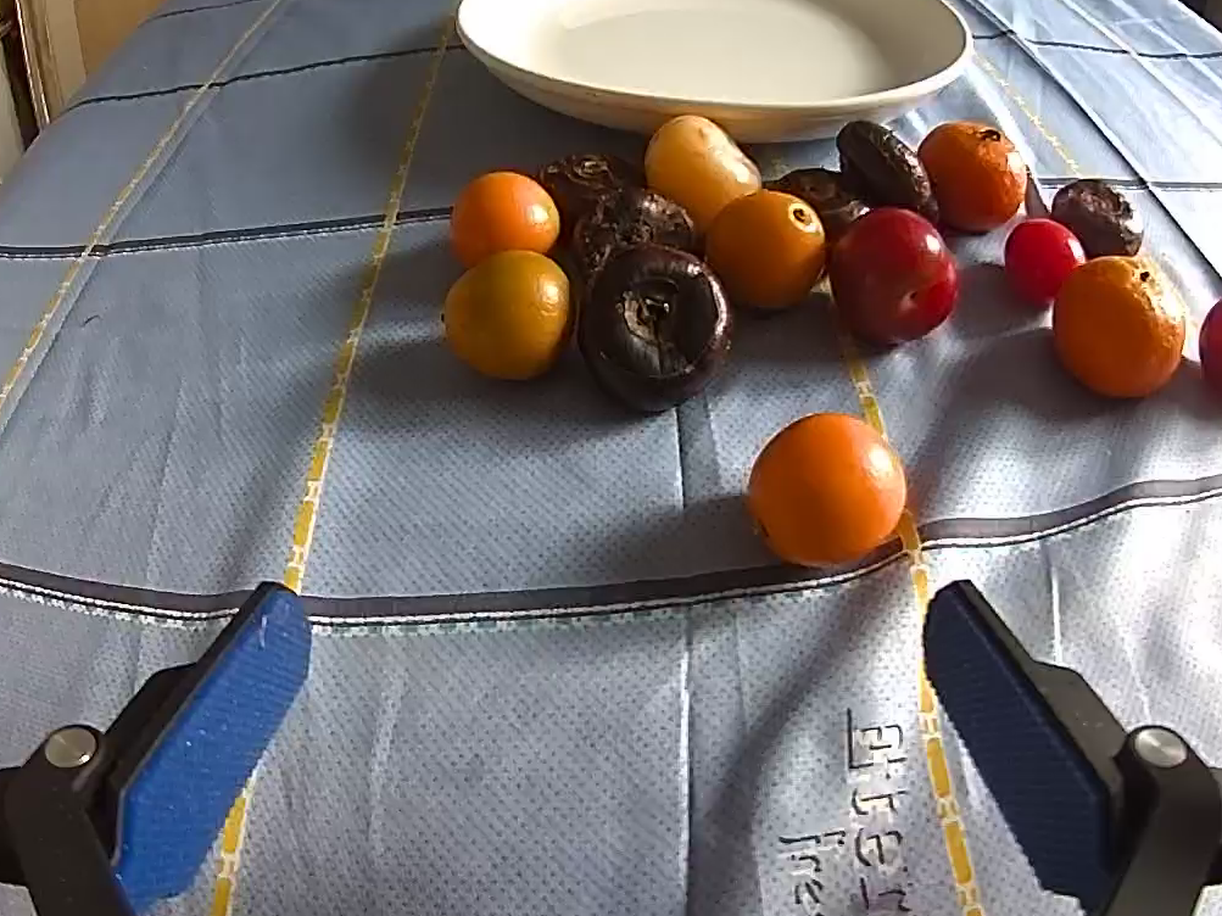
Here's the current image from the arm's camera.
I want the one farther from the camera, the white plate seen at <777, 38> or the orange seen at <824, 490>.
white plate

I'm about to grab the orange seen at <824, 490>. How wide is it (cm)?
3.6

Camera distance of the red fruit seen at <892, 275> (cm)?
20.7

